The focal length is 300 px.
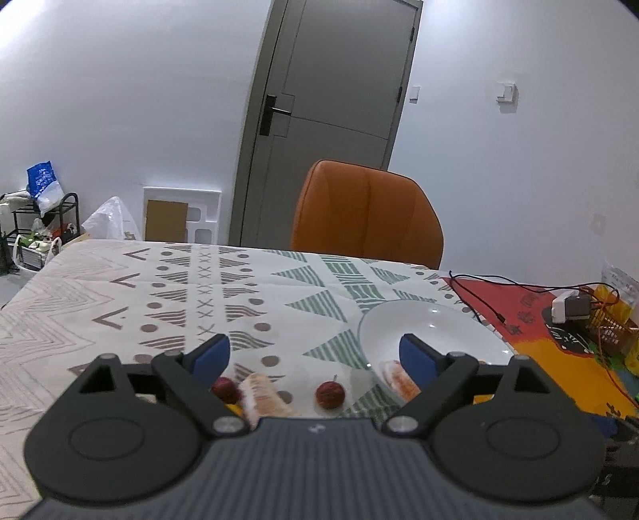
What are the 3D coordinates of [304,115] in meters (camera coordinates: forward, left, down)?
(1.495, 0.067, -0.838)

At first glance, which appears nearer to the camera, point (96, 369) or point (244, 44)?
point (96, 369)

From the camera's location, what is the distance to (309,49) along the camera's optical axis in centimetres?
132.0

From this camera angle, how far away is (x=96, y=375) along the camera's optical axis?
7.2cm

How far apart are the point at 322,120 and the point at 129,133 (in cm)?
109.7

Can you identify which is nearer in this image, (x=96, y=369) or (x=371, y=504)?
(x=371, y=504)

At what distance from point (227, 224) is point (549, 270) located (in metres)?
1.583

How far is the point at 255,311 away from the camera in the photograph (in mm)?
335

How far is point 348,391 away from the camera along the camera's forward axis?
26.0cm

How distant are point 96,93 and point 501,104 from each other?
200.5 centimetres

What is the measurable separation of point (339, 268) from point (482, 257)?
0.795 meters

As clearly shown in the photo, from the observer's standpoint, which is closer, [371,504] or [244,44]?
[371,504]

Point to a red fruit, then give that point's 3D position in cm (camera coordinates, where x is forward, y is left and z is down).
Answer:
[329, 395], at (23.6, -1.1, 10.8)

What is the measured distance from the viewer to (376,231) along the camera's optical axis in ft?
2.741

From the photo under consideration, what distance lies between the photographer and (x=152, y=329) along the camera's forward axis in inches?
10.54

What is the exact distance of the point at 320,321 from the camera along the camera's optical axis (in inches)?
13.81

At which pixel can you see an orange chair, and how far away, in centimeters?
(367, 216), 82.3 centimeters

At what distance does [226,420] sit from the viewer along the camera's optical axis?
61 millimetres

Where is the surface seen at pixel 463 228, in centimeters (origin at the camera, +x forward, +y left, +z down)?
(113.9, -61.9, -16.3)
